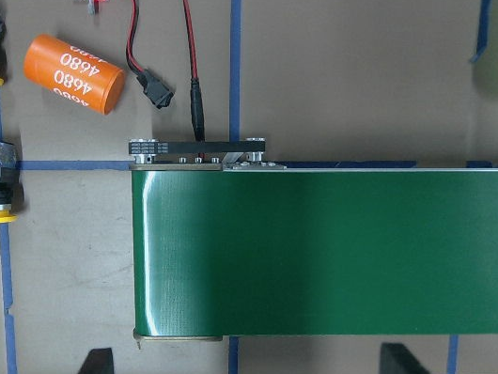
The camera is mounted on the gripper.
### what is distance of the plain orange cylinder @ (54, 65) to the camera
386 millimetres

### Jaw opening for the plain orange cylinder @ (54, 65)?
44 millimetres

